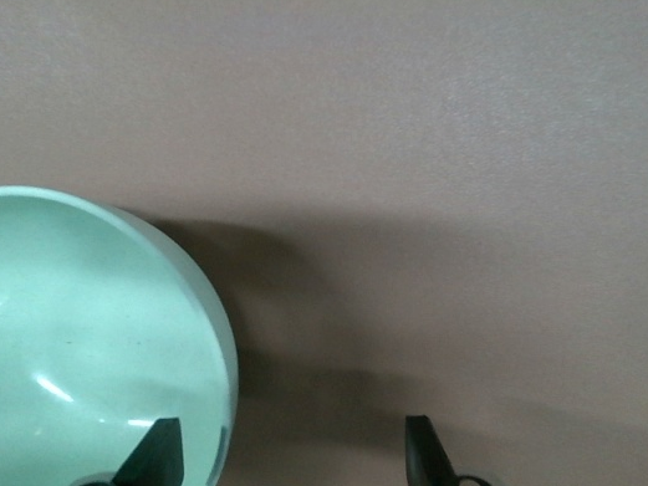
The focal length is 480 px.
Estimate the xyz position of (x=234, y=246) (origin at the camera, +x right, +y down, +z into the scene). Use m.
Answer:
(-0.036, 0.002, 0.194)

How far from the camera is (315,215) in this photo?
0.614ft

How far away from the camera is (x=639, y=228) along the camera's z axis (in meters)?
0.171

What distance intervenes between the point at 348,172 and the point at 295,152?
0.86 inches

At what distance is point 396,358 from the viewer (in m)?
0.190

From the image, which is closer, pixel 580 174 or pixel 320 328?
pixel 580 174

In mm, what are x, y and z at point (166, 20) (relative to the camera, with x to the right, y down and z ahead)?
(-60, -85, 185)

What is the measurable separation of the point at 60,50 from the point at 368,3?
4.84 inches

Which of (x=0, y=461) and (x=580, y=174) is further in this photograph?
(x=0, y=461)

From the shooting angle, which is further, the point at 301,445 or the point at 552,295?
the point at 301,445

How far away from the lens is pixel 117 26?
7.40 inches

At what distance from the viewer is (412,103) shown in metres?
0.176

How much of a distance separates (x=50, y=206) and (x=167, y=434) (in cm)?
9.5

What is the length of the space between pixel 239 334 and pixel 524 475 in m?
0.129

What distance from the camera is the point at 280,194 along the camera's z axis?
0.188 m

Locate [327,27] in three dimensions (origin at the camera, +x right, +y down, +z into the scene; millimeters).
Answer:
(1, -78, 177)

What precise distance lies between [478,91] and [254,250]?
10.3 cm

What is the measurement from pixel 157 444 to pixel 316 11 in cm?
15.4

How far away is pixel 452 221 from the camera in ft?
0.590

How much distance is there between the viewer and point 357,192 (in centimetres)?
18.4

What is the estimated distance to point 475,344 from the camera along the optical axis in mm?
185
